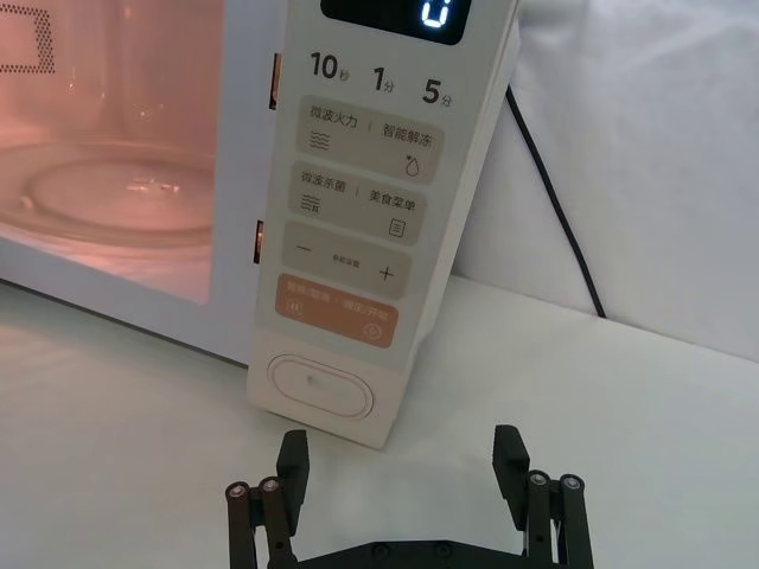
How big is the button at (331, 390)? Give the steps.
Actual size: about 5.8 cm
Edge pixels: (268, 367), (372, 406)
Apparent size = sqrt((372 - 268)^2 + (406 - 367)^2) = 111 px
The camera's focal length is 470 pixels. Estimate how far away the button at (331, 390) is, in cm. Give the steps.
Depth = focal length * actual size / apparent size = 470 * 5.8 / 111 = 24.6 cm
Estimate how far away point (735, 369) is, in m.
0.45
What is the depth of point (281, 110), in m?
0.19
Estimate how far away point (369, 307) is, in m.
0.21
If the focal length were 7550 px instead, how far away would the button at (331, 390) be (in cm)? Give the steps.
Depth = focal length * actual size / apparent size = 7550 * 5.8 / 111 = 394.5 cm
